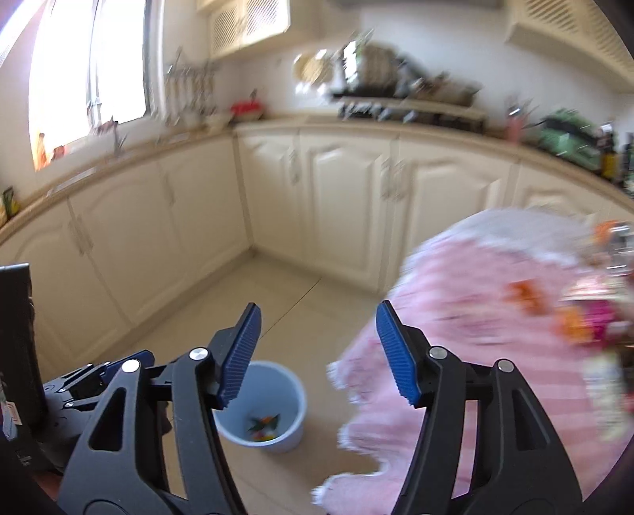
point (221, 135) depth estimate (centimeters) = 105
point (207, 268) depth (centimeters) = 119
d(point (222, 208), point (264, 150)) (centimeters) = 38
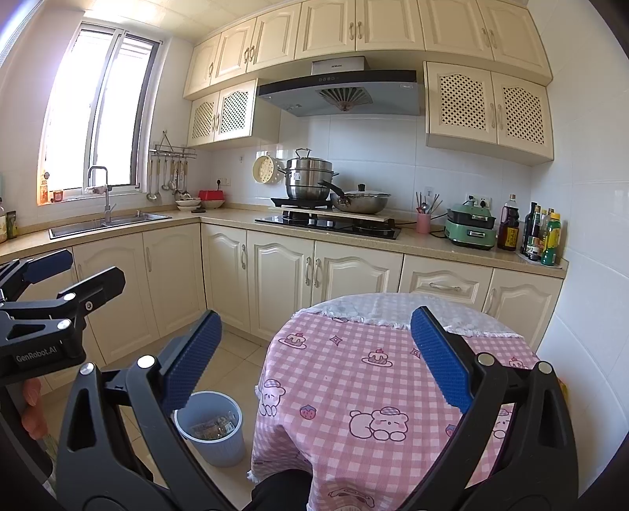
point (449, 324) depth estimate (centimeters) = 49
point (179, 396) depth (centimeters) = 6
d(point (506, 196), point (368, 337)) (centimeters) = 137
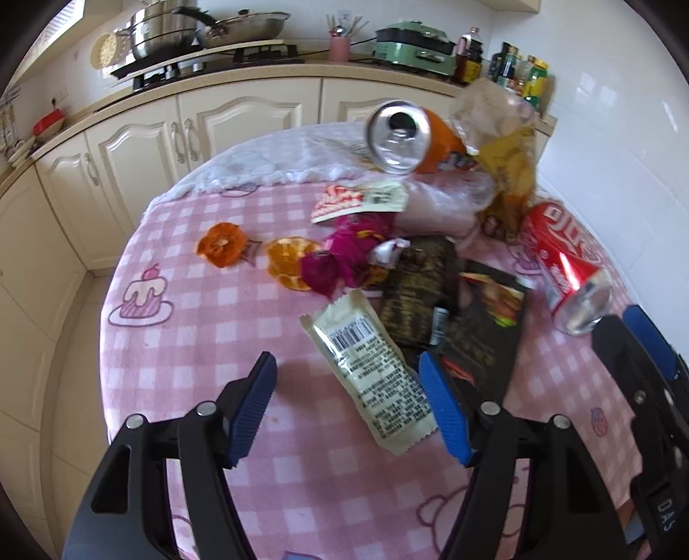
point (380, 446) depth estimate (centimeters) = 10
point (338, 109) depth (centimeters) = 60
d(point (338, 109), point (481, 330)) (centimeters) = 70
